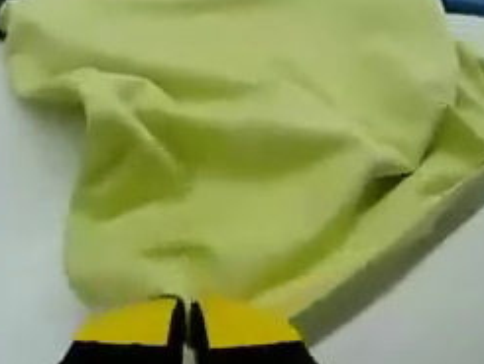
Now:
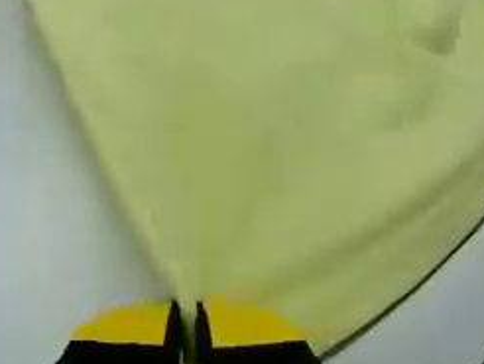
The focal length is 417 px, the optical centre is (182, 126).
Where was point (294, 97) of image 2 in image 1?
hidden
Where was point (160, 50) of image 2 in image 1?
[75, 252]
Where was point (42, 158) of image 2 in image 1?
out of view
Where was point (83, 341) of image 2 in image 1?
on the gripper
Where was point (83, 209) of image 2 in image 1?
out of view
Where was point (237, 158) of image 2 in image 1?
out of view
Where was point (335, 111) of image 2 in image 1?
hidden
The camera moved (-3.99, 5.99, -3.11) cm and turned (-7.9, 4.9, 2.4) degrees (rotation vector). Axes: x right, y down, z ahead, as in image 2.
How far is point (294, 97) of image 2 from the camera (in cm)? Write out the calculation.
Match in image 1: hidden, so can't triangulate
Depth by eye ≈ 16.9 cm
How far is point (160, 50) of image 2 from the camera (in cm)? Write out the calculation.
Match in image 1: (75, 252)
Lens distortion: too large to triangulate
Depth by eye ≈ 17.4 cm
